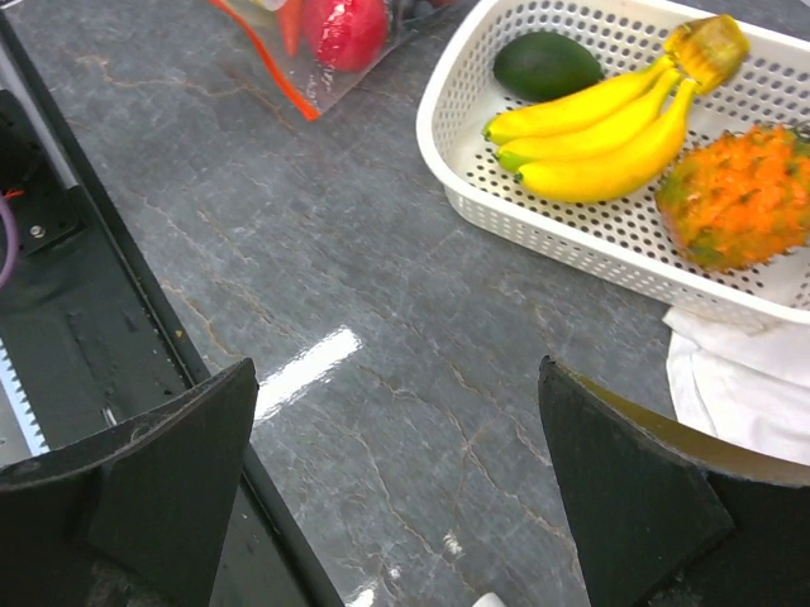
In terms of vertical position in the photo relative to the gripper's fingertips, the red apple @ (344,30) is further up.
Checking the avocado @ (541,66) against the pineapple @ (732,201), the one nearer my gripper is the pineapple.
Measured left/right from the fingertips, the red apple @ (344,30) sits 4.7 centimetres to the left.
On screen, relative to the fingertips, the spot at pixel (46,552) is lower.
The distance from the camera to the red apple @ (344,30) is 44.3 centimetres.
